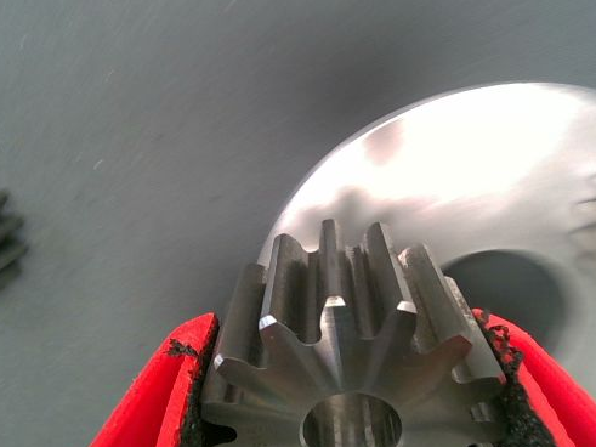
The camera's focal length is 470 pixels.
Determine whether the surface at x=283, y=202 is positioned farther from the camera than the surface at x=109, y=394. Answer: no
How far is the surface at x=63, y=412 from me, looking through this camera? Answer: 15.8 cm
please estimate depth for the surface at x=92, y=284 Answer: 13.9 cm
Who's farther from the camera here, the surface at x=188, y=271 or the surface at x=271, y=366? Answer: the surface at x=188, y=271
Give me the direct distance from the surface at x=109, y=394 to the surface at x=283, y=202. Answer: 8.8 cm
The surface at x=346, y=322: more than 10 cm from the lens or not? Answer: no
